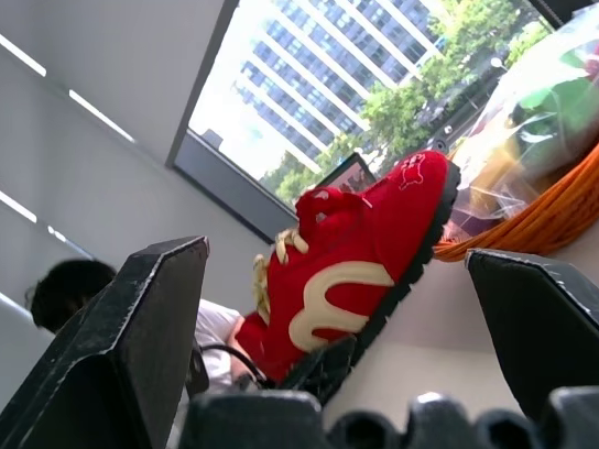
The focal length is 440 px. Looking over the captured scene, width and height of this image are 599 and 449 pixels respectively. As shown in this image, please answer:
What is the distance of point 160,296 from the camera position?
71mm

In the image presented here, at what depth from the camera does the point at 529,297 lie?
7.7cm

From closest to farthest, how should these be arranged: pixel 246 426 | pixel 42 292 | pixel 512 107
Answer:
pixel 246 426 → pixel 512 107 → pixel 42 292

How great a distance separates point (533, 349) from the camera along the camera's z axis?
0.249 feet

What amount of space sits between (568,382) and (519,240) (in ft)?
1.14

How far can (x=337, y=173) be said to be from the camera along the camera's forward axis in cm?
66.5

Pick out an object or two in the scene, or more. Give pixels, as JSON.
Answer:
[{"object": "held shoe", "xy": [356, 262]}]

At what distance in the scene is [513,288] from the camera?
0.270ft

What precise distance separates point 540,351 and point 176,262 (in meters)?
0.07

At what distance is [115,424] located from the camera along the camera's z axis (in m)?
0.06

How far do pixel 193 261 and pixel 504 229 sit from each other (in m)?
0.36

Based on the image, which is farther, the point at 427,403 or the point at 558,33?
the point at 558,33

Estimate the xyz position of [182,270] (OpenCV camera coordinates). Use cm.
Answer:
(-2.2, 0.9, 8.4)

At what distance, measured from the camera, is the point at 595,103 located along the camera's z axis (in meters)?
0.37

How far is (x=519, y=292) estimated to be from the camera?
80 millimetres

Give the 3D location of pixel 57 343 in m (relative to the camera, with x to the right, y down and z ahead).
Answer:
(-0.034, 0.017, 0.060)

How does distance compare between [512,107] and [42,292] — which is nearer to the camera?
[512,107]

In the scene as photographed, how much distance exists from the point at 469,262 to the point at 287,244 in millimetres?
210
